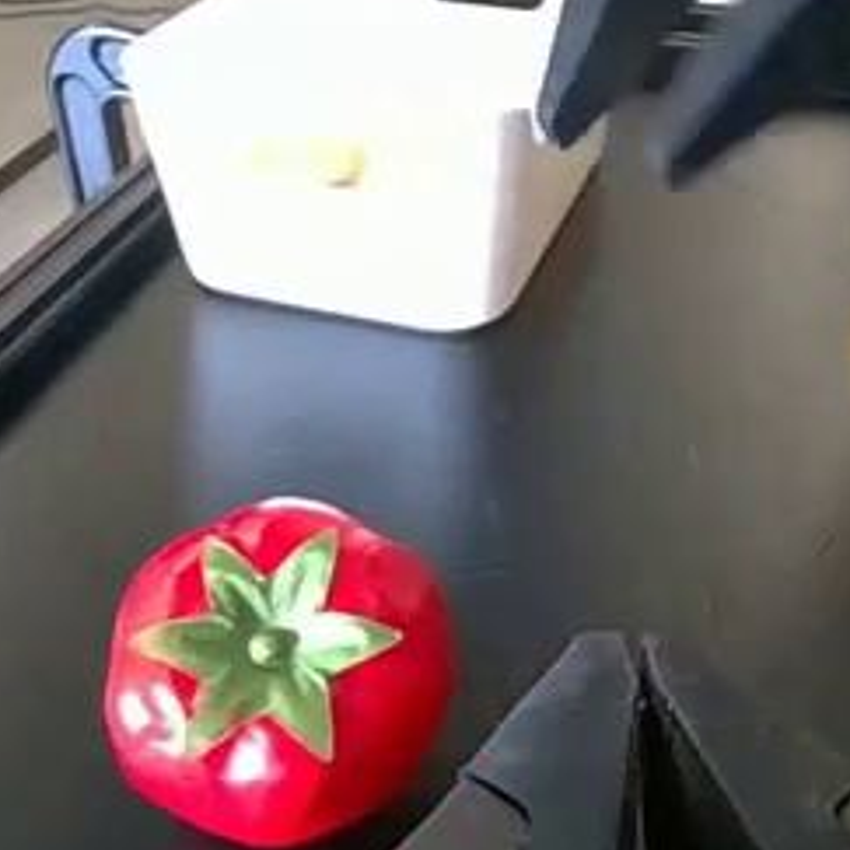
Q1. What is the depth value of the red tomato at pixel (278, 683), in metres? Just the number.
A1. 0.21

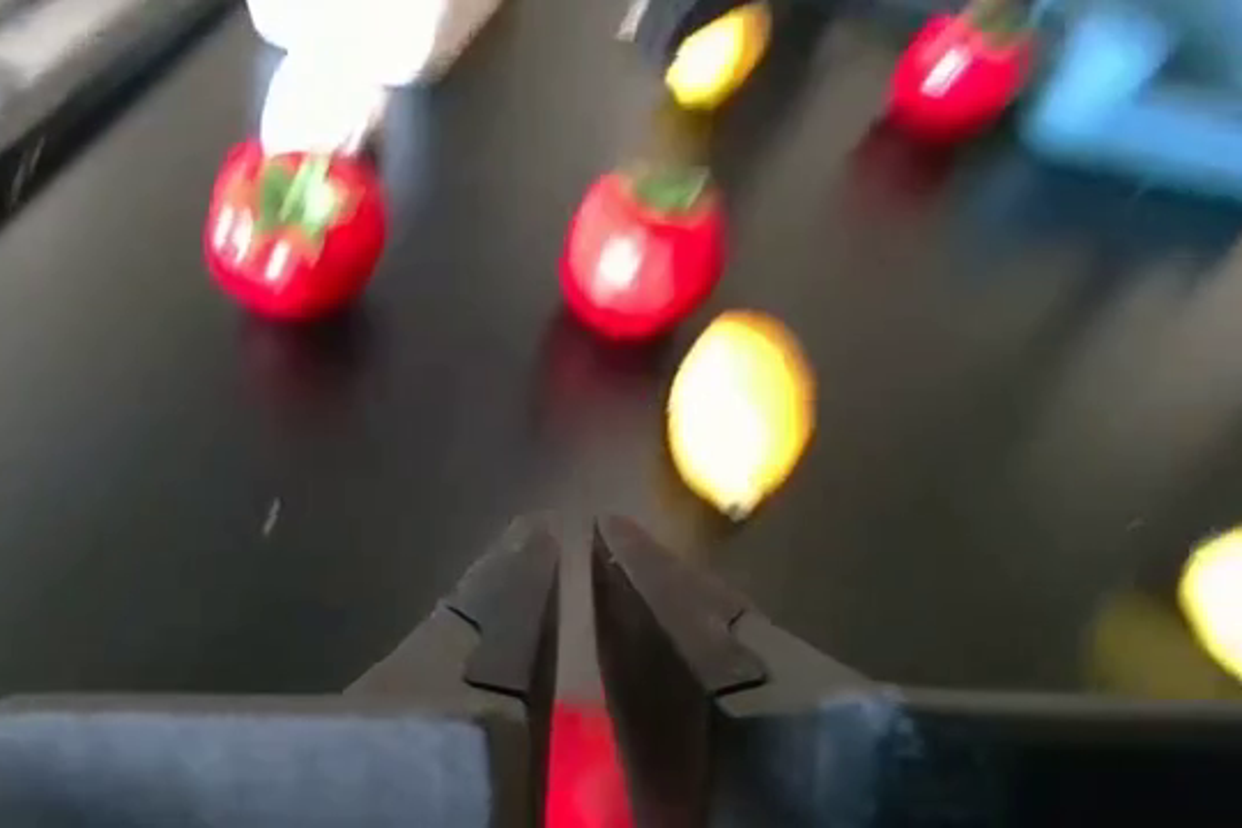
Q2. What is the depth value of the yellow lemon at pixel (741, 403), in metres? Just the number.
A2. 0.27

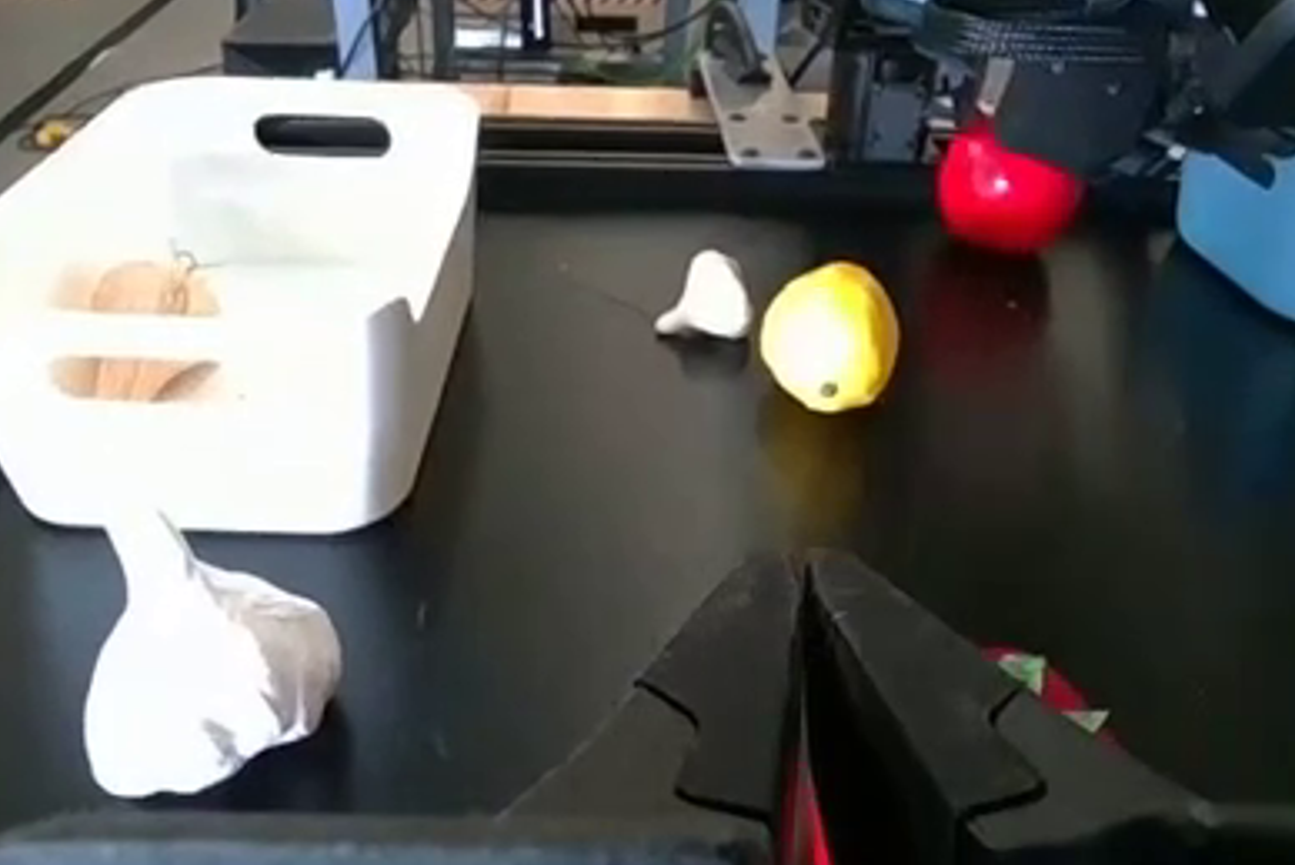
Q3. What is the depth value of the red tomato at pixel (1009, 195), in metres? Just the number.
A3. 0.50

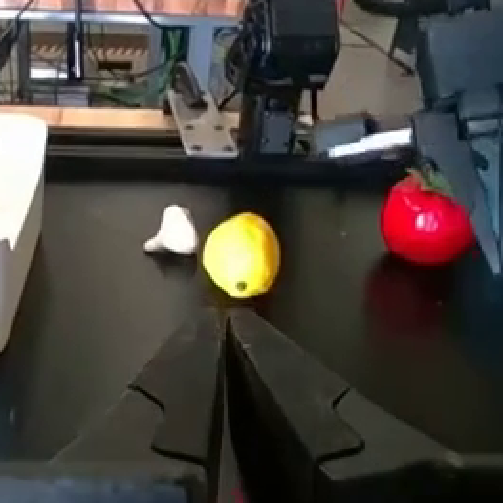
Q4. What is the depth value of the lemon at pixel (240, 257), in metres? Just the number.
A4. 0.40

